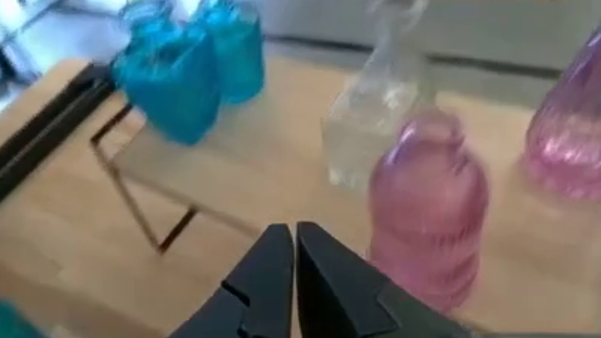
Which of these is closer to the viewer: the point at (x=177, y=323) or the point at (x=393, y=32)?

The point at (x=393, y=32).

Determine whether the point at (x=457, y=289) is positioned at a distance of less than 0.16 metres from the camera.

No.

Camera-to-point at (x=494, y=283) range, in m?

0.315 metres.

